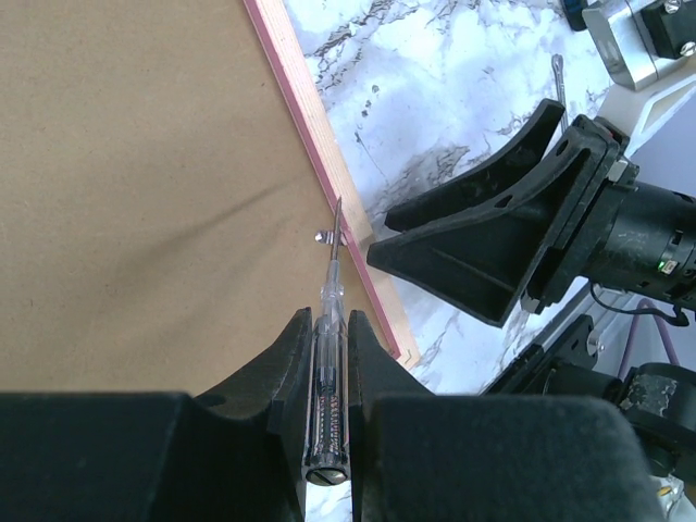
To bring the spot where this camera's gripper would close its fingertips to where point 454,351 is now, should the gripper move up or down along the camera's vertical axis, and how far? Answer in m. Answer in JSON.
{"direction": "down", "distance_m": 0.052}

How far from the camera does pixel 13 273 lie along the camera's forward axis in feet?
0.546

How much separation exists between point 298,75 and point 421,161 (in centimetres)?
11.9

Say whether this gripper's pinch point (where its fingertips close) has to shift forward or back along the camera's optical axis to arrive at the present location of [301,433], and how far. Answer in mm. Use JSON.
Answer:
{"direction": "back", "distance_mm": 48}

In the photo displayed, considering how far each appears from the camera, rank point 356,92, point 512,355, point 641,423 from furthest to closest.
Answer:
point 512,355 > point 641,423 > point 356,92

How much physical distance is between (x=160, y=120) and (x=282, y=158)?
0.207 ft

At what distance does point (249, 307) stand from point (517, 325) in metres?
0.280

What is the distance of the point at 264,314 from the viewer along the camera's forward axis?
0.235m

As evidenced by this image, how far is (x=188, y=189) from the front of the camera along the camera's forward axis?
204 millimetres

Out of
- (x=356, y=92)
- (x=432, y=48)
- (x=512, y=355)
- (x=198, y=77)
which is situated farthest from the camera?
(x=512, y=355)

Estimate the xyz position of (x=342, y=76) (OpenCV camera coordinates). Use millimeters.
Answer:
(-6, -116, 260)

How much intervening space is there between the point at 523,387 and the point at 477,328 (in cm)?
9.7

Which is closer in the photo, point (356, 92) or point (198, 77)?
point (198, 77)

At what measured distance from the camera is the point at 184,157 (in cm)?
20.1

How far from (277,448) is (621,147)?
0.196 m

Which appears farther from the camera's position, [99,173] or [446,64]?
[446,64]

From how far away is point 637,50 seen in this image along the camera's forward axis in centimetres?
18.1

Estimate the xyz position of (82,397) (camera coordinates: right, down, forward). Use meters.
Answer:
(-0.022, 0.011, 0.034)

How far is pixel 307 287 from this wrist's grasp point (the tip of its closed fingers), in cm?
10.3

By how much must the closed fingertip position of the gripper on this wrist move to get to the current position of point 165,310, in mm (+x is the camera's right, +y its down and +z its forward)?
(-82, 2, 54)

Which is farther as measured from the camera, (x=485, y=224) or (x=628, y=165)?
(x=485, y=224)

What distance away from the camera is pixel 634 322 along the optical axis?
0.555 meters

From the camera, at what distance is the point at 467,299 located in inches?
9.05

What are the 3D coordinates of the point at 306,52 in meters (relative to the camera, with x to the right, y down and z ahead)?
(-0.026, -0.123, 0.243)

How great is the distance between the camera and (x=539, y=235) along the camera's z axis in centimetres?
20.0

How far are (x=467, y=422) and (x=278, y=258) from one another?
210mm

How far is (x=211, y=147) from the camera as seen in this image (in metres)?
0.208
